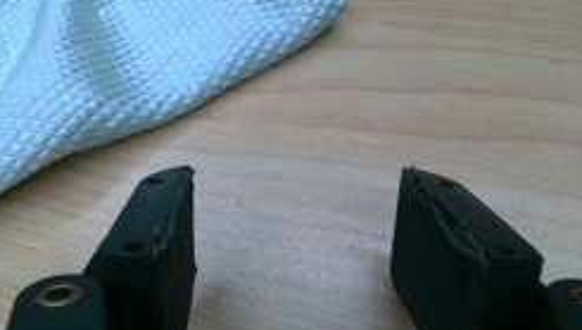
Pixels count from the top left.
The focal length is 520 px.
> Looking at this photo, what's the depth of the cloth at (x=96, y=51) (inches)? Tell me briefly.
From where the picture was taken, the cloth at (x=96, y=51) is about 5.6 inches away.
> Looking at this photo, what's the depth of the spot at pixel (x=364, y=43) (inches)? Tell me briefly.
From where the picture was taken, the spot at pixel (x=364, y=43) is about 6.1 inches away.
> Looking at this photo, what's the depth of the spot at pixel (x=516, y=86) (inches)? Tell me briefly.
From where the picture was taken, the spot at pixel (x=516, y=86) is about 5.7 inches away.
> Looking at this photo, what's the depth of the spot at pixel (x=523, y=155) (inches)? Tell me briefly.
From where the picture was taken, the spot at pixel (x=523, y=155) is about 5.2 inches away.
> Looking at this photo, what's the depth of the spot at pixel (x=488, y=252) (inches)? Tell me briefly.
From where the picture was taken, the spot at pixel (x=488, y=252) is about 2.8 inches away.
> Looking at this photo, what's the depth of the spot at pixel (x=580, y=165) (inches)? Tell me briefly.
From where the picture was taken, the spot at pixel (x=580, y=165) is about 5.2 inches away.
